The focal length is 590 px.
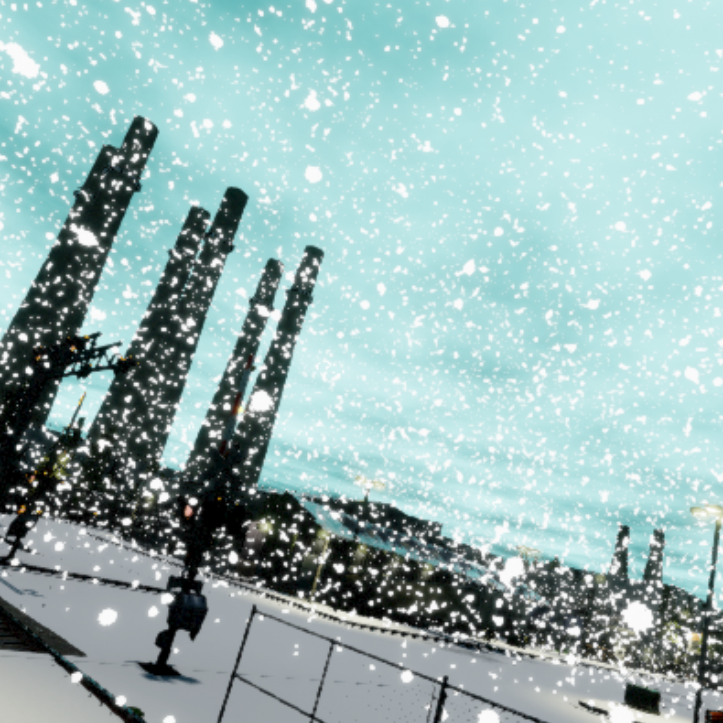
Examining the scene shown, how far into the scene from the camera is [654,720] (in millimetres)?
23843

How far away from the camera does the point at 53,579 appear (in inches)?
965

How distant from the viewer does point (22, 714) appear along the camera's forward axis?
8.06m

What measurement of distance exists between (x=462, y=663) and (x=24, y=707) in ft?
88.7

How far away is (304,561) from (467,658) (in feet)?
66.5

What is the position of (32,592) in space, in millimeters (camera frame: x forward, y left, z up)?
(20082, 11012, -7993)

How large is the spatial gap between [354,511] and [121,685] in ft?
148

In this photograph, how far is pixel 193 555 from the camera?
13266 millimetres

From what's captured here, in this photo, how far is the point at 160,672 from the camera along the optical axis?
39.2 feet

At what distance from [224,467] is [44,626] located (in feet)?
22.4

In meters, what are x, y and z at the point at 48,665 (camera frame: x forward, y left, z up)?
(10.79, 5.73, -5.71)

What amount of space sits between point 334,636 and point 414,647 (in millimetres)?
6970

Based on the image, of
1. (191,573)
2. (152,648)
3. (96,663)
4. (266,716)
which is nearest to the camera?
(266,716)

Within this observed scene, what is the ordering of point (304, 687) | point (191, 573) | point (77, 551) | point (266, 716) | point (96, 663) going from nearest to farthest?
point (266, 716)
point (96, 663)
point (191, 573)
point (304, 687)
point (77, 551)

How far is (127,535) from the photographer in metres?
69.4

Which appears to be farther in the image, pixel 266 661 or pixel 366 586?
pixel 366 586

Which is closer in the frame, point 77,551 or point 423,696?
point 423,696

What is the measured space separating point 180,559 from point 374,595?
70.3 ft

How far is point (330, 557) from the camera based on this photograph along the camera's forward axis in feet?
172

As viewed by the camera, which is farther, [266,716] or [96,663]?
[96,663]

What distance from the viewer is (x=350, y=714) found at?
40.0ft

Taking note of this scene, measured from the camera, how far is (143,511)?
69013 millimetres

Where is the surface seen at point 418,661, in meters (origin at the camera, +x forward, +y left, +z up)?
(26.46, -2.75, -14.63)
